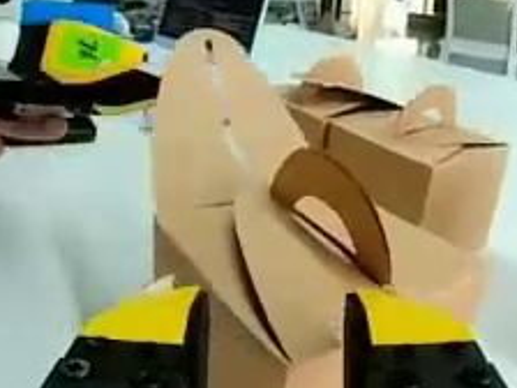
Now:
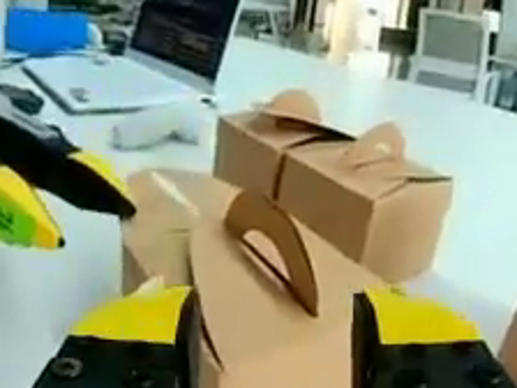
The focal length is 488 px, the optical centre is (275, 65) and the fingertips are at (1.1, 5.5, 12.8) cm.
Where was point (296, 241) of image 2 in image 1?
[365, 204]
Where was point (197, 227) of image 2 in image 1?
[241, 199]
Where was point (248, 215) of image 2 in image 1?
[301, 181]
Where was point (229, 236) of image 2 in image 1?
[278, 207]
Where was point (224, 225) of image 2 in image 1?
[270, 196]
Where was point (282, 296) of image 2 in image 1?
[347, 269]
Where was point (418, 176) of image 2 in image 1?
[473, 142]
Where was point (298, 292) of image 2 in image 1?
[366, 263]
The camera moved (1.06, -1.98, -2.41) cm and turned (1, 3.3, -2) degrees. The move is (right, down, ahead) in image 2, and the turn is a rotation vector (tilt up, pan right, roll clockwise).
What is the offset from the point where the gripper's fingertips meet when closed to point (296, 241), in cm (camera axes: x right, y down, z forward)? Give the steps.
Same point in image 1: (365, 204)
Lens distortion: small
Without the rotation = (365, 204) rotated by (-1, -3.3, 2) degrees = (332, 215)
Parallax in x = 332 − 296 = 36 px
Pixels from centre = 332 − 275 = 57 px
Depth = (focal length × move right − pixels from centre × move ahead) / parallax = (488 × 1.06 − 57 × (-2.41)) / 36 = (517.28 − (-137.37)) / 36 = 654.65 / 36 = 18.2 cm
Right of the camera ≈ 0.8 cm
Down from the camera ≈ 6.9 cm
From the fingertips = (right, down, depth) − fingertips = (0.8, 6.9, 18.2) − (1.1, 5.5, 12.8) = (-0.3, 1.4, 5.4) cm
If I closed now, would that point be between the fingertips? no
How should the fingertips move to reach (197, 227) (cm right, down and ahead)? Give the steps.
Same point in image 1: (241, 199)
Lens distortion: too large to triangulate
Depth by eye ≈ 21.0 cm
Right of the camera ≈ -3.5 cm
Down from the camera ≈ 7.3 cm
From the fingertips = (right, down, depth) − fingertips = (-3.5, 7.3, 21.0) − (1.1, 5.5, 12.8) = (-4.6, 1.8, 8.2) cm
If I closed now, would that point be between the fingertips? no
